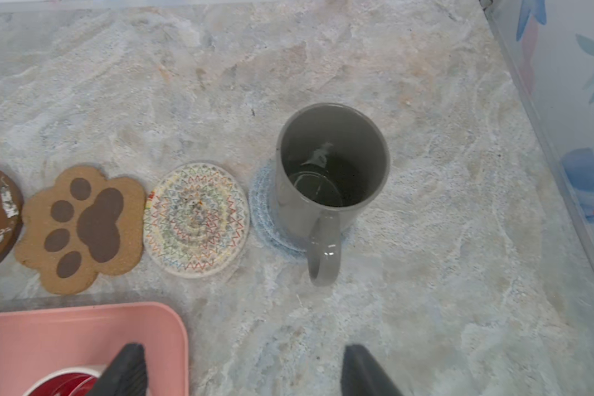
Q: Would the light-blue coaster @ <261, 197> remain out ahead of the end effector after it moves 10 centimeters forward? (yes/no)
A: Yes
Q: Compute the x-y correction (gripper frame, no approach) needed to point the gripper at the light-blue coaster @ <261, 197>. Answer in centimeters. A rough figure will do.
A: right: 1 / down: 12
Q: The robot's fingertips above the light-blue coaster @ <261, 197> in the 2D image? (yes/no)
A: No
